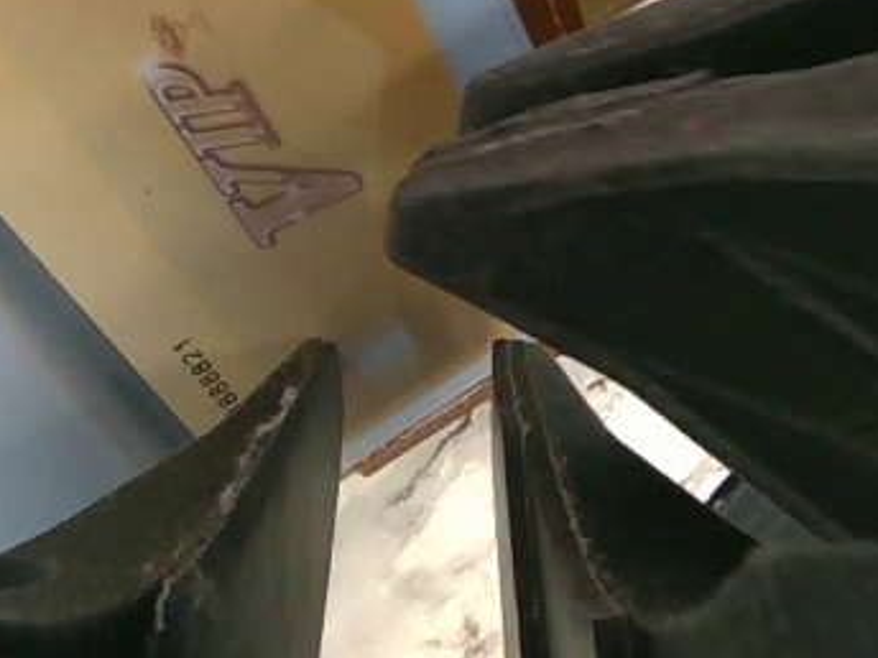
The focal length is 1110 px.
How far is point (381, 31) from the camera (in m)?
0.132
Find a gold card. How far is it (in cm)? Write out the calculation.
Position in the image: (159, 57)
Edge pixels: (40, 256), (427, 34)
Span in the image = √((427 - 40)² + (256 - 34)²) = 446 px
True span ≈ 5.2 cm
Distance = focal length · true span / span in the image = 1110 · 5.2 / 446 = 12.9 cm
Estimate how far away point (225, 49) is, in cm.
12.3
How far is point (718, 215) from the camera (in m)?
0.090
